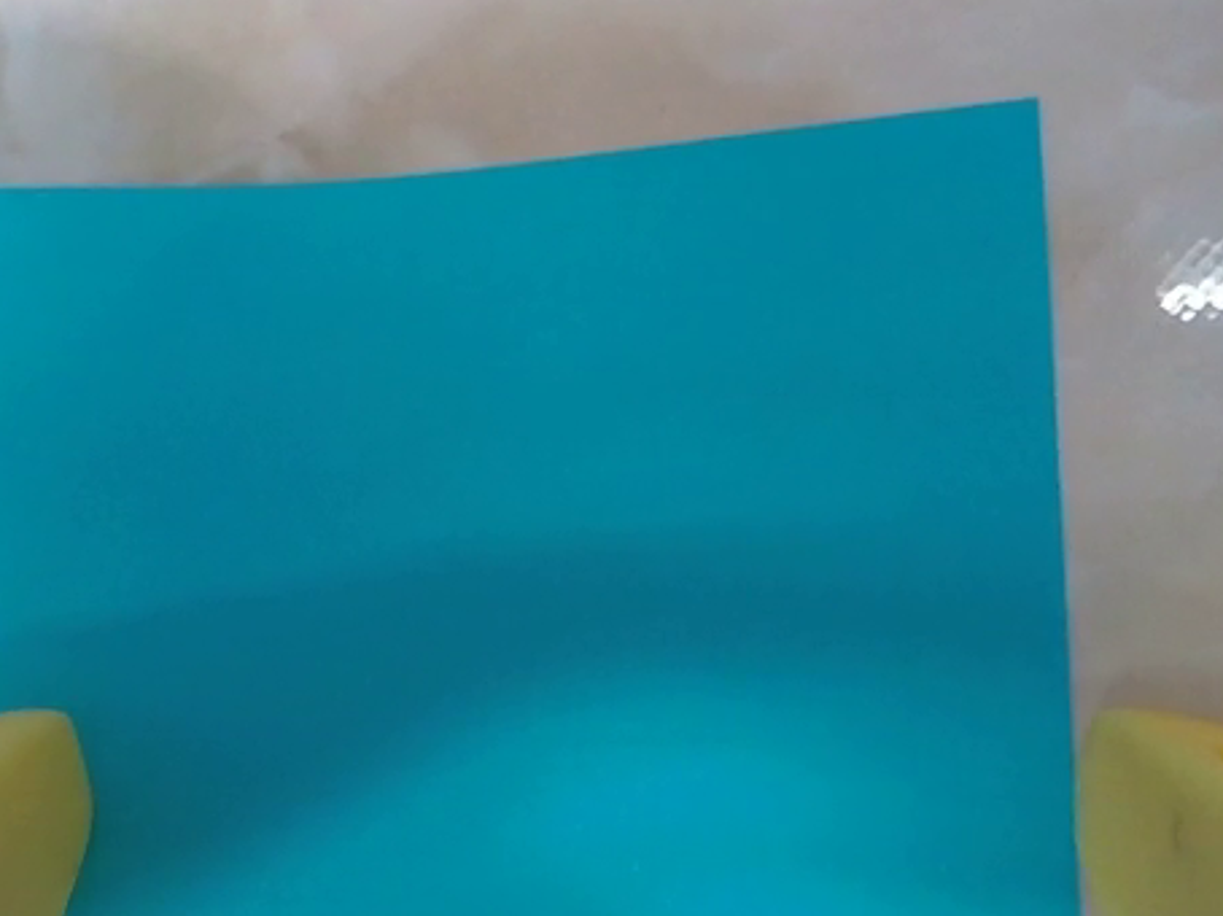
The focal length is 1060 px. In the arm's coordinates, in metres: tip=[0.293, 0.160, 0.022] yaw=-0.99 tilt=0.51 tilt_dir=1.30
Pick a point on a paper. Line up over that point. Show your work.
Paper: pixel (529, 577)
Spot straight below the gripper: (601, 738)
Offset right in the picture ≈ -0.007 m
Offset up in the picture ≈ 0.015 m
Picture right, in the arm's axes = (cos(yaw), sin(yaw)) = (cos(-0.99), sin(-0.99)) = (0.549, -0.836)
Picture up, in the arm's axes = (-sin(yaw), cos(yaw)) = (0.836, 0.549)
Move = offset right · picture right + offset up · picture up = -0.007 · (0.549, -0.836) + 0.015 · (0.836, 0.549) = (0.009, 0.014) m
Goal = tip + move = (0.293, 0.160) + (0.009, 0.014) = (0.302, 0.174) m
Distance to move = √(0.009² + 0.014²) = 0.017 m
Lined up already (within 0.02 m)? 0.017 < 0.02, so yes
